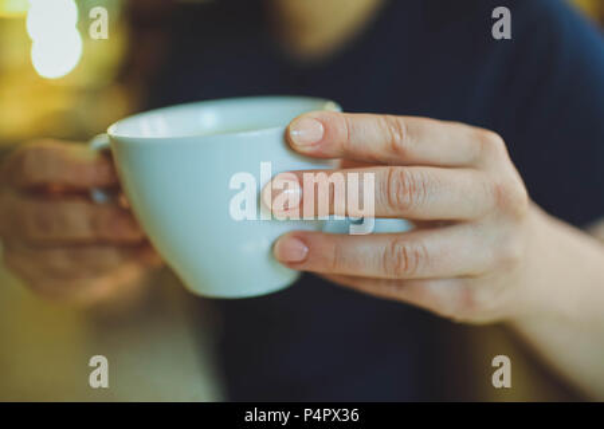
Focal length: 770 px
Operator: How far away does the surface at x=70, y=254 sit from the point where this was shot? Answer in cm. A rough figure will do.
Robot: 41 cm
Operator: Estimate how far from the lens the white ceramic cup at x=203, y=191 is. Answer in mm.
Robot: 288 mm
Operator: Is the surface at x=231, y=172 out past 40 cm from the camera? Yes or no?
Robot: no
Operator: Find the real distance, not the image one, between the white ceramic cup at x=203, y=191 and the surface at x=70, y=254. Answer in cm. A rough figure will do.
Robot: 15 cm
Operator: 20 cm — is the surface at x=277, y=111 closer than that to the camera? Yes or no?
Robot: no
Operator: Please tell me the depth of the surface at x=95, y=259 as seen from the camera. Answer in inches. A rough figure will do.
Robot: 16 in
